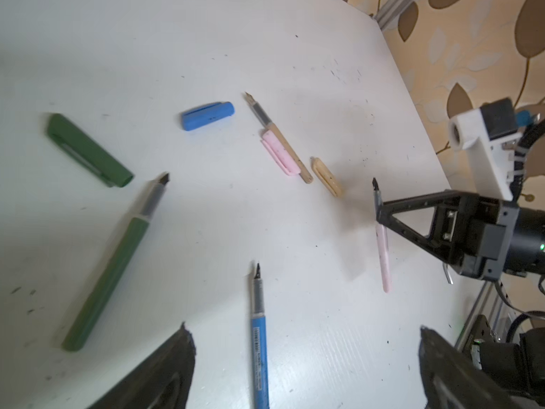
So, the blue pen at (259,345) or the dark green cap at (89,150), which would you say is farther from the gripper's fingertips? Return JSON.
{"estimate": "dark green cap"}
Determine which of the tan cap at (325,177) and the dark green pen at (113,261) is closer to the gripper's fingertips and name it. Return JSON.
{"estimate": "dark green pen"}
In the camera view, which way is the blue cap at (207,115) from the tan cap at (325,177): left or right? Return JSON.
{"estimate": "left"}
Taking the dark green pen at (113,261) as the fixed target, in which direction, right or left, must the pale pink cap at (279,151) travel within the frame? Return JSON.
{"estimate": "left"}
